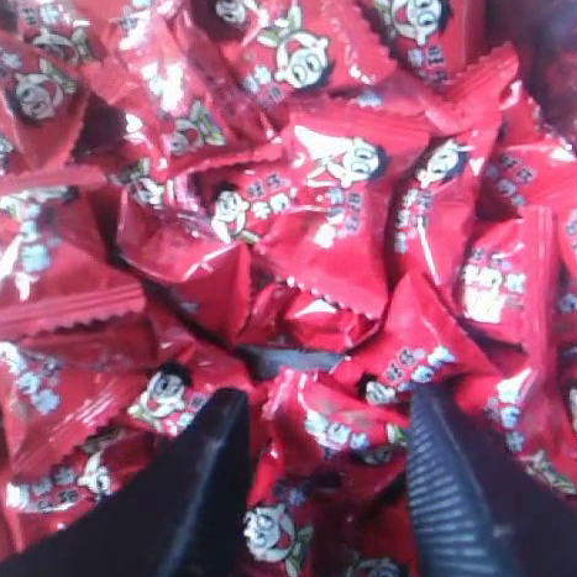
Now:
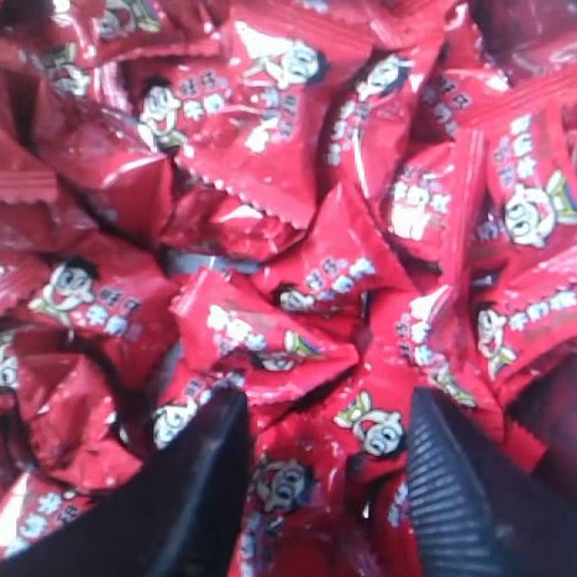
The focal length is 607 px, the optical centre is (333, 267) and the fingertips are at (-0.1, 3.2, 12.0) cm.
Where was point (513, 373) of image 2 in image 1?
out of view
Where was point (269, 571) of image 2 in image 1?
out of view
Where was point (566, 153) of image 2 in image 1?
out of view
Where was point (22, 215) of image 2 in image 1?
[115, 329]
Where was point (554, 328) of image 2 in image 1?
out of view
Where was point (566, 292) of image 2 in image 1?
out of view
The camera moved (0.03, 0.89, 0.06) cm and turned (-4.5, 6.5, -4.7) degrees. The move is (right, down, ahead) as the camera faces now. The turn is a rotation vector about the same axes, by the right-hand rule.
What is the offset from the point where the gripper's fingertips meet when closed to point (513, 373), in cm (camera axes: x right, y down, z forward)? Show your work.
Match in image 1: out of view, so can't triangulate
Depth by eye: about 12.5 cm
Right of the camera = (x - centre x) * depth / focal length = (513 - 333) * 12.5 / 607 = 3.7 cm
Down from the camera = (y - centre y) * depth / focal length = (373 - 267) * 12.5 / 607 = 2.2 cm
Offset = (right, down, depth) - fingertips = (3.7, 2.2, 12.5) - (-0.1, 3.2, 12.0) = (3.8, -1.0, 0.5) cm
Would closing now pinch that exact spot? maybe
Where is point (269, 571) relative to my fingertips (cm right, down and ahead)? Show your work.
Match in image 1: out of view, so can't triangulate
Depth by eye: about 11.8 cm
Right of the camera = (x - centre x) * depth / focal length = (269 - 333) * 11.8 / 607 = -1.2 cm
Down from the camera = (y - centre y) * depth / focal length = (571 - 267) * 11.8 / 607 = 5.9 cm
Offset = (right, down, depth) - fingertips = (-1.2, 5.9, 11.8) - (-0.1, 3.2, 12.0) = (-1.1, 2.7, -0.2) cm
Would closing now pinch that exact spot? no
